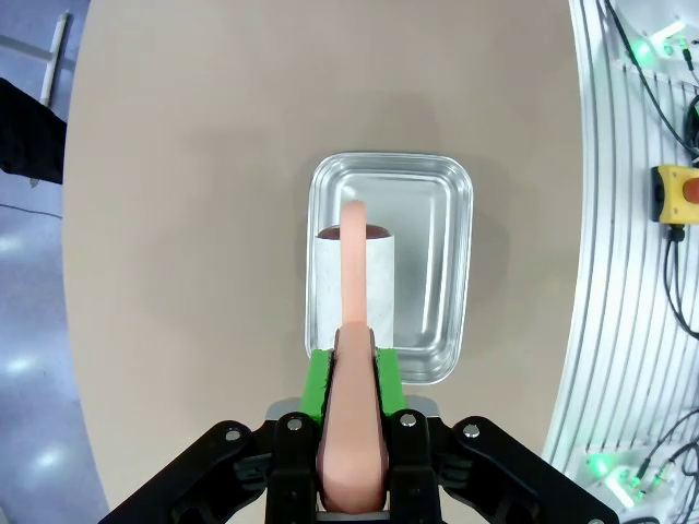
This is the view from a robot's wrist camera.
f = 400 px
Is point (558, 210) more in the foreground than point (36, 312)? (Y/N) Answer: Y
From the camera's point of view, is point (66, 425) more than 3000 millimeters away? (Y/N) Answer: N
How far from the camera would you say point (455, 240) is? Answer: 331 millimeters
